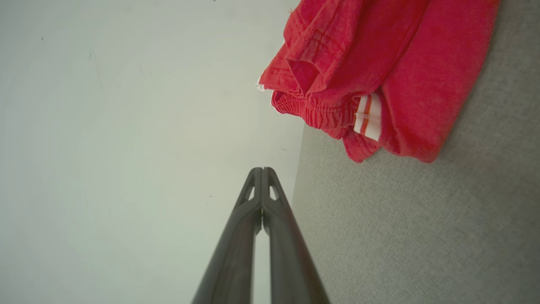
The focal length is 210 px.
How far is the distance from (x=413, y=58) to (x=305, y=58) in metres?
0.064

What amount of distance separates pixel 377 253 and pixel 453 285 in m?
0.070

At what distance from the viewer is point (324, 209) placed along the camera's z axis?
0.304m

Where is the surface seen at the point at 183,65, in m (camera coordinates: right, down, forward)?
(-0.207, -0.209, 0.496)

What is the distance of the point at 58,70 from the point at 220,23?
40.0cm

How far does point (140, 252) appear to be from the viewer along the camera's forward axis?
2.280 ft

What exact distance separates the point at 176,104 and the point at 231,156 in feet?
0.655

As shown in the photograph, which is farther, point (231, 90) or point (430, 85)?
point (231, 90)

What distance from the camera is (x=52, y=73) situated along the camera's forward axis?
1.538ft

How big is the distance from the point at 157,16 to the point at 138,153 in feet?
1.141

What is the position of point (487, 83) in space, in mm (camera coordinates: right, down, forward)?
(111, -35, 100)

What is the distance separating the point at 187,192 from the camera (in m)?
0.622

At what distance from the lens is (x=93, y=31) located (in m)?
0.444

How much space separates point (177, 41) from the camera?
47.6 cm

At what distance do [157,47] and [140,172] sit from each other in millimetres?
340

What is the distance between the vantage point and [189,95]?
0.523m

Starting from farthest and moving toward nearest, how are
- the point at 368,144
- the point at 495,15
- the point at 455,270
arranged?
the point at 368,144, the point at 455,270, the point at 495,15

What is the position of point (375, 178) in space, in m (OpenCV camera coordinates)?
(0.096, 0.024, 0.188)

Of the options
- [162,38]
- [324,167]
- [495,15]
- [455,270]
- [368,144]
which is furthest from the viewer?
[162,38]

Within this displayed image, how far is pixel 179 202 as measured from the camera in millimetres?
634

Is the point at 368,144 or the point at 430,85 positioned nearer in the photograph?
the point at 430,85

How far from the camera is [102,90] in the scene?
496 millimetres

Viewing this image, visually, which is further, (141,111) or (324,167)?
(141,111)
